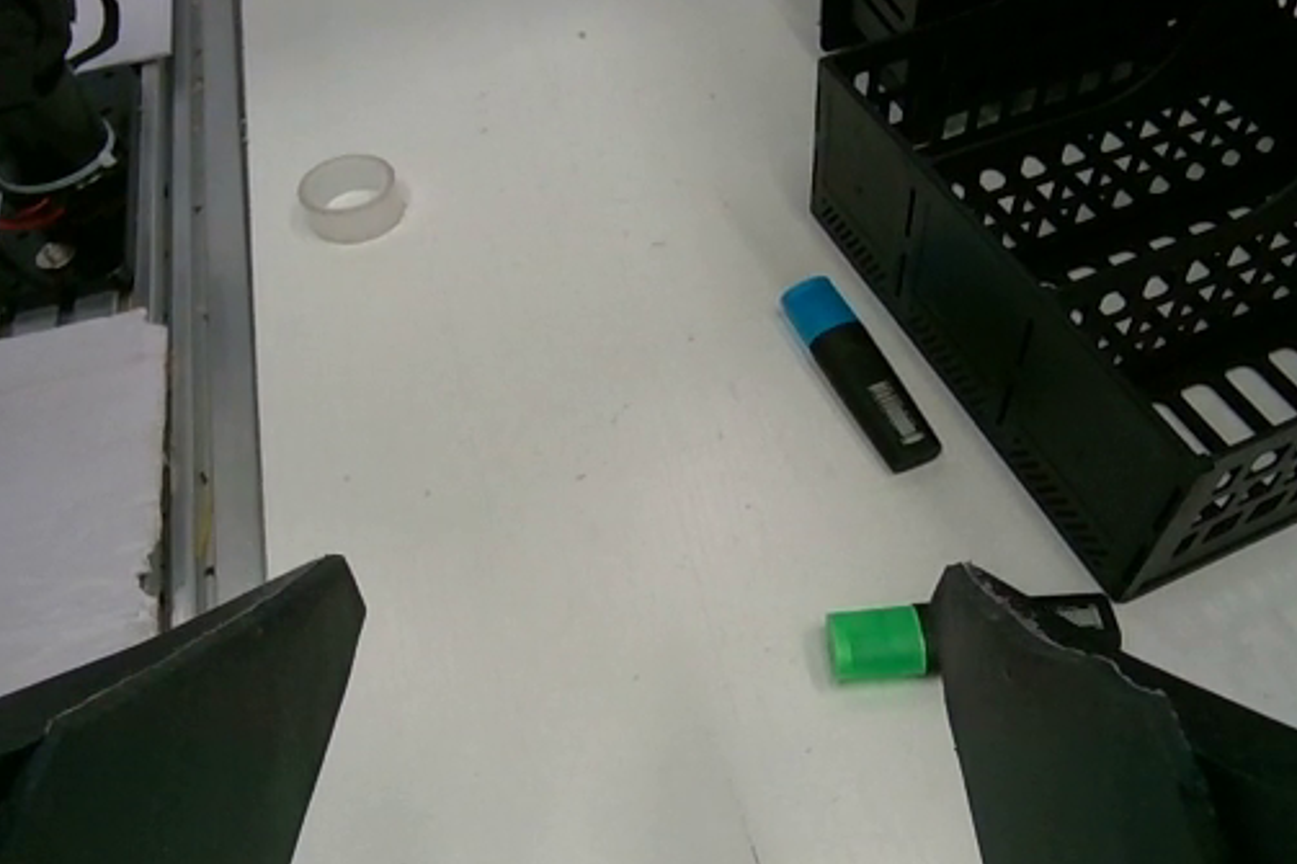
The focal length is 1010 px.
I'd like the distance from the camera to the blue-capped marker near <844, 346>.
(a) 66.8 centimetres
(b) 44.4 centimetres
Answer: (b) 44.4 centimetres
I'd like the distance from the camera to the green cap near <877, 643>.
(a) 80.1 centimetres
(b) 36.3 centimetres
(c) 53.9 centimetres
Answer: (b) 36.3 centimetres
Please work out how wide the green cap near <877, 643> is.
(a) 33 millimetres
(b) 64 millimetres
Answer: (a) 33 millimetres
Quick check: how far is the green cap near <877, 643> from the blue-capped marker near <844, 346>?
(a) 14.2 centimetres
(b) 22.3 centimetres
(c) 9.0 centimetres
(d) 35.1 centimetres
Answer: (a) 14.2 centimetres
